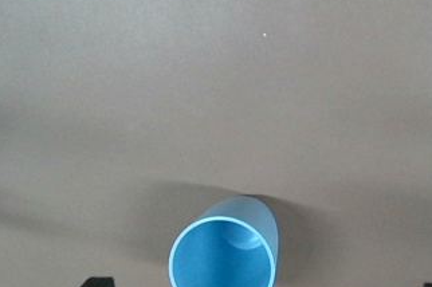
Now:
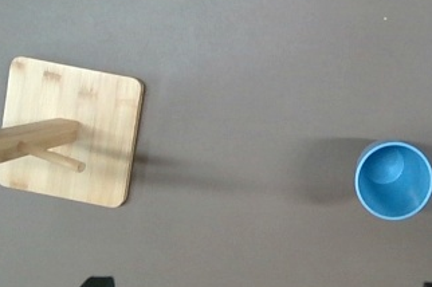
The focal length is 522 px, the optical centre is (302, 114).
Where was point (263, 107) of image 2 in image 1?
[96, 134]
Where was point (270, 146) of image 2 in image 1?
[101, 184]
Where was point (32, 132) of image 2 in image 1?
out of view
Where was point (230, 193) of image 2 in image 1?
[46, 238]
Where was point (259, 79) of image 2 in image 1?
[93, 97]
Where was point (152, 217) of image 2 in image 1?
out of view
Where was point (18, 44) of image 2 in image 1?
out of view
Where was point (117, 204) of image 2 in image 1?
out of view
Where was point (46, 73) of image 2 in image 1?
out of view
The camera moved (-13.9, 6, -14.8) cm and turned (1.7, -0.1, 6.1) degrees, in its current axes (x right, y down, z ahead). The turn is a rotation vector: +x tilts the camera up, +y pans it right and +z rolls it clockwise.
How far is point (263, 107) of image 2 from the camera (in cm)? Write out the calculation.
Match in image 1: (96, 134)
Lens distortion: small
Corrected for the turn = (96, 134) rotated by (-1.7, 0.1, -6.1) degrees = (101, 171)
Disparity in x = 101 − 263 = -162 px
Pixels from centre = 101 − 302 = -201 px
Depth = (focal length × move right − pixels from centre × move ahead) / disparity = (522 × (-13.9) − (-201) × (-14.8)) / (-162) = (-7255.8 − 2974.8) / (-162) = -10230.6 / (-162) = 63.2 cm
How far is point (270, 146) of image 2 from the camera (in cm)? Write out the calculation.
Match in image 1: (101, 184)
Lens distortion: small
Corrected for the turn = (101, 184) rotated by (-1.7, 0.1, -6.1) degrees = (110, 221)
Disparity in x = 110 − 270 = -160 px
Pixels from centre = 110 − 302 = -192 px
Depth = (focal length × move right − pixels from centre × move ahead) / disparity = (522 × (-13.9) − (-192) × (-14.8)) / (-160) = (-7255.8 − 2841.6) / (-160) = -10097.4 / (-160) = 63.1 cm
